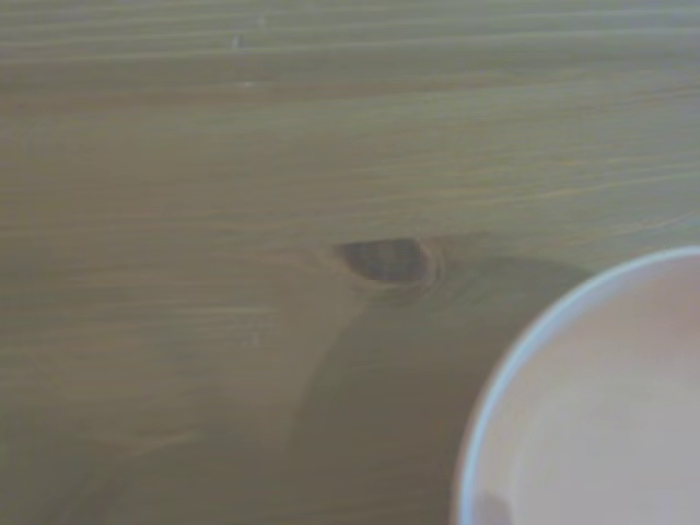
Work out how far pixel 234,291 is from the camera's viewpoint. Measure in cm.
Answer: around 19.5 cm
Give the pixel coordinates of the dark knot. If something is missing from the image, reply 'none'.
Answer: 382,260
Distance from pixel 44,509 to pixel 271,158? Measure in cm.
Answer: around 11.6 cm
